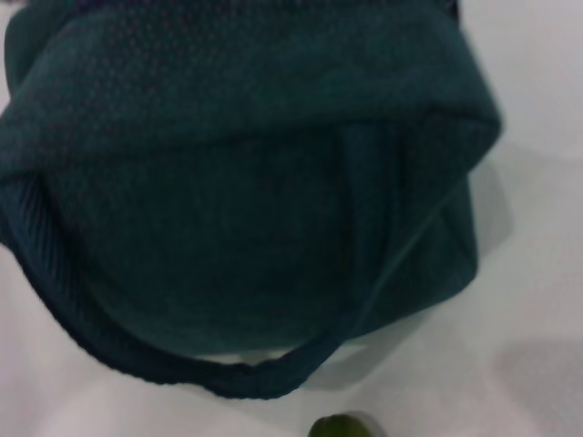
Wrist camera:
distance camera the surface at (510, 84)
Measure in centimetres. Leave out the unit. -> 39.0
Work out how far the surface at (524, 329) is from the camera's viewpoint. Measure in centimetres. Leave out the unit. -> 29.5
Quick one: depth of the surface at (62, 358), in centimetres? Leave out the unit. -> 32.9
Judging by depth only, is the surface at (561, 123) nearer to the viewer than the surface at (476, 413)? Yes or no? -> no
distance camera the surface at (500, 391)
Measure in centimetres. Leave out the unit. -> 28.0
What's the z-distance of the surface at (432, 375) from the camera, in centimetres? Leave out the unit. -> 28.9
